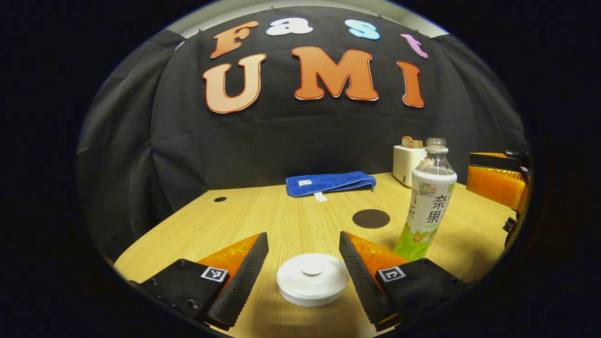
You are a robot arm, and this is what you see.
[request] For pixel (318, 275) and pixel (305, 196), whose distance to the camera is larger?
(A) pixel (305, 196)
(B) pixel (318, 275)
[reply] A
[request] checking depth order, pixel (288, 215) or pixel (254, 85) nearer the camera?
(A) pixel (254, 85)
(B) pixel (288, 215)
[reply] B
[request] In terms of distance to the camera, which is greater: pixel (345, 198) or pixel (213, 223)?
(A) pixel (345, 198)
(B) pixel (213, 223)
[reply] A
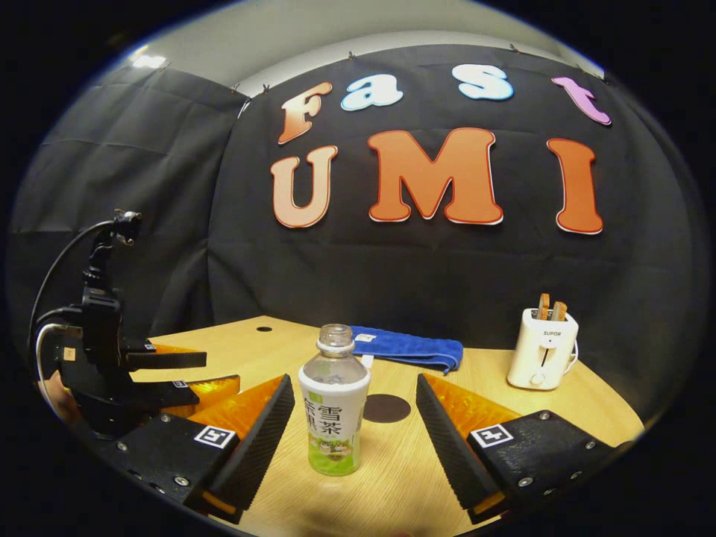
[request] For pixel (410, 400) and pixel (208, 199), whose distance to the camera is larger?
(A) pixel (208, 199)
(B) pixel (410, 400)
[reply] A
[request] checking depth order, pixel (198, 148) or pixel (420, 163) nearer the camera?
(A) pixel (198, 148)
(B) pixel (420, 163)
[reply] B
[request] In terms of distance to the camera, which is greater: pixel (352, 441) or pixel (390, 394)?
(A) pixel (352, 441)
(B) pixel (390, 394)
[reply] B
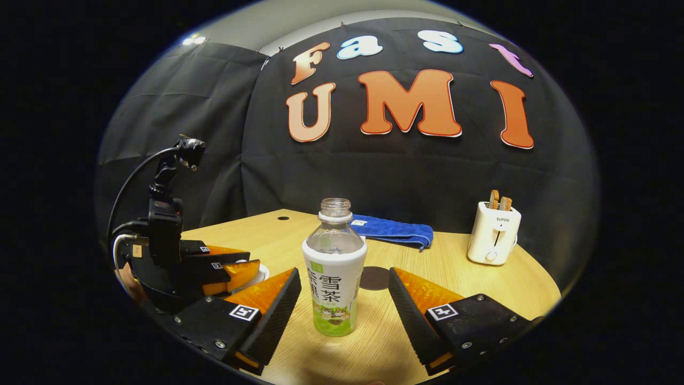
[request] For pixel (466, 134) and pixel (250, 126), whose distance to the camera is larger?
(A) pixel (250, 126)
(B) pixel (466, 134)
[reply] A
[request] checking depth order, pixel (299, 113) or pixel (371, 246) nearer the camera?
(A) pixel (371, 246)
(B) pixel (299, 113)
[reply] A
[request] In terms of distance to the camera, which is greater: pixel (248, 227) or pixel (284, 257)?
(A) pixel (248, 227)
(B) pixel (284, 257)
[reply] A
